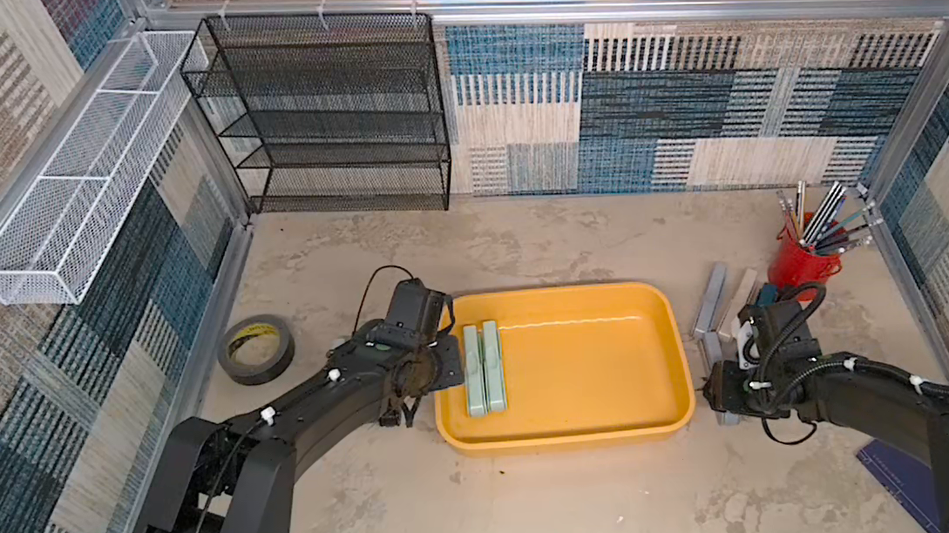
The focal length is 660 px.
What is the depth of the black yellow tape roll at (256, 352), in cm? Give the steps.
Edge pixels: (218, 352), (293, 352)
Physical size ≈ 11.5 cm
Size in pixels = 293 − 218 = 75 px
Depth = focal length × physical size ÷ size in pixels = 660 × 11.5 ÷ 75 = 101.2 cm
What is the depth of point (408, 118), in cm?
113.1
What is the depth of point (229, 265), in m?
1.200
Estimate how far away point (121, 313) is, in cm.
91.0
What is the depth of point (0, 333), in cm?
70.3
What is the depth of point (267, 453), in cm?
47.2
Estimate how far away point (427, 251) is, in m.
1.169
